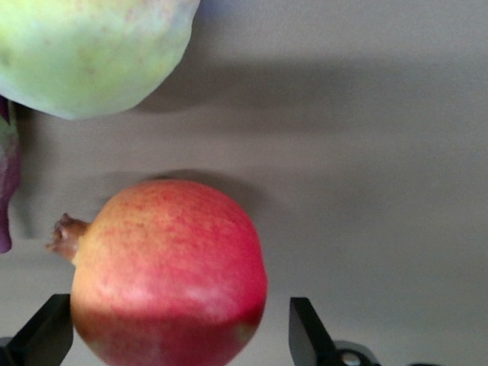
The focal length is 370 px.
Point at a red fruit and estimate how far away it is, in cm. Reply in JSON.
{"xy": [169, 290], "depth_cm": 11.2}
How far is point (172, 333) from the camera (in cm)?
11.2
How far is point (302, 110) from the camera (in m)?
0.160
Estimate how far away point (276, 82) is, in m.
0.155
